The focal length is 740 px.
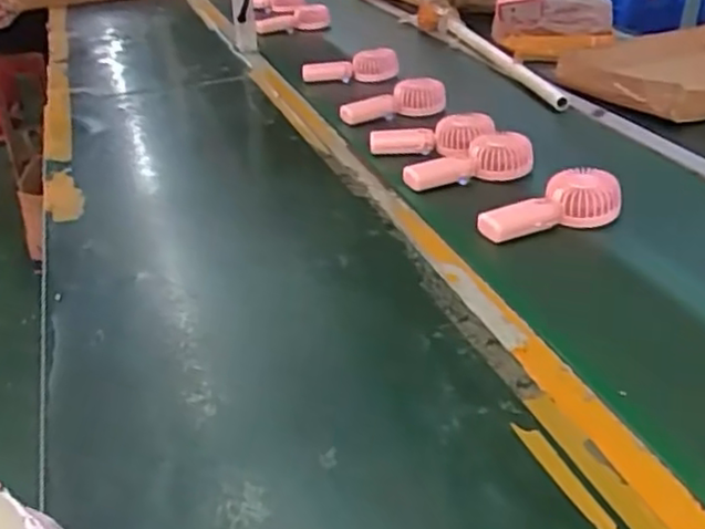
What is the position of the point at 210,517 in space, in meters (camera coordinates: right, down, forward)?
(-0.100, 0.178, 0.518)

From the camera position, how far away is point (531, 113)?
1.298 m

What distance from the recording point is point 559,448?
1.852ft

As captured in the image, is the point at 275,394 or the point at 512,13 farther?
the point at 512,13

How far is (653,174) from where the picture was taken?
1037 mm

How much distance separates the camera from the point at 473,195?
3.274ft

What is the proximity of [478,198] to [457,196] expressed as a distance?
1.14 inches

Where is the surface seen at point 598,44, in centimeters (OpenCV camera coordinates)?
(47.4, -42.4, 142.2)

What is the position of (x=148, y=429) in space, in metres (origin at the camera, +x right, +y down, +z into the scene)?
(-0.165, 0.134, 0.598)

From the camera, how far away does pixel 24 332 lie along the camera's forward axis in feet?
6.421

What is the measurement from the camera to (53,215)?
0.917 metres

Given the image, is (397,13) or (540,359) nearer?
(540,359)

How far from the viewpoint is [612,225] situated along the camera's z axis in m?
0.905

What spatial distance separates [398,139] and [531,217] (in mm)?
276

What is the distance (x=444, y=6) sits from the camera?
160.5 centimetres

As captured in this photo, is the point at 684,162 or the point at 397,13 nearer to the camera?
the point at 684,162

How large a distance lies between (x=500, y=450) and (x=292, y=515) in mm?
166

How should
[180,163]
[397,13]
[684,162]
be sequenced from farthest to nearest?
1. [397,13]
2. [180,163]
3. [684,162]

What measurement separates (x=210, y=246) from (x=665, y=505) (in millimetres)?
559

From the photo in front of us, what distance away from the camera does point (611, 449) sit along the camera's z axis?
0.568 m

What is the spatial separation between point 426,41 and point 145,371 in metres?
1.211

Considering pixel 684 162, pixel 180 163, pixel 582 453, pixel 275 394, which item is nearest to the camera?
pixel 582 453

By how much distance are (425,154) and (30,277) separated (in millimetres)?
1372
